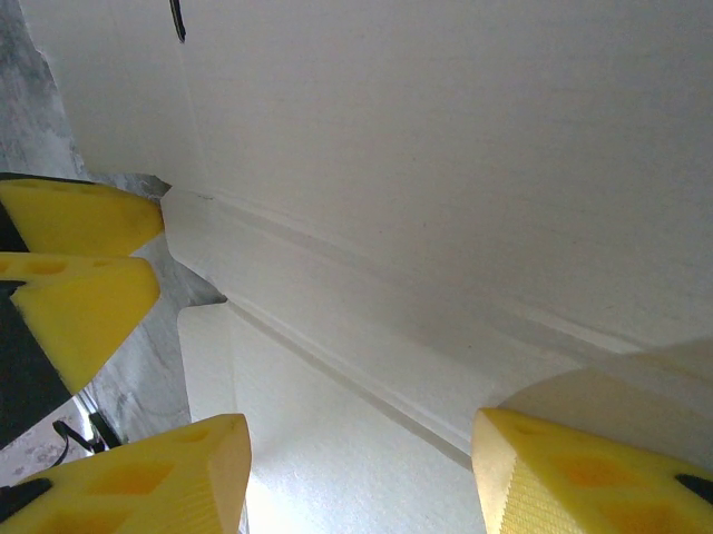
Distance of the surface at column 595, row 264 from the lens?
[1] 99 millimeters
[2] 50 millimeters
[3] 70 millimeters
[4] 36 millimeters
3
What's the depth of the surface at column 109, row 57 in this frame?
[1] 400 millimeters
[2] 189 millimeters
[3] 42 millimeters
[4] 90 millimeters
2
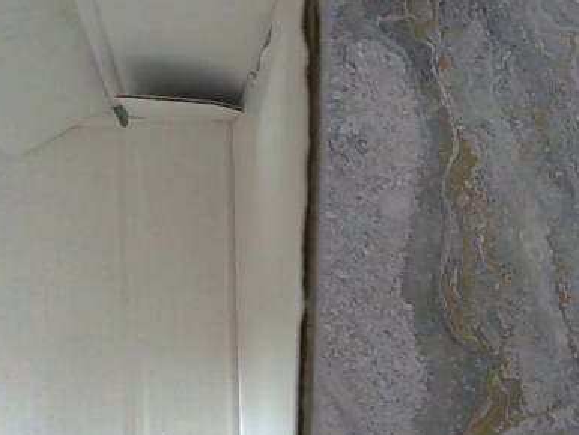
Distance of the surface at column 107, row 330 from the lens?
[1] 95 millimeters
[2] 197 millimeters
2
What's the depth of the surface at column 30, row 276 in this frame?
[1] 53 millimeters
[2] 102 millimeters
[3] 194 millimeters
[4] 370 millimeters
3
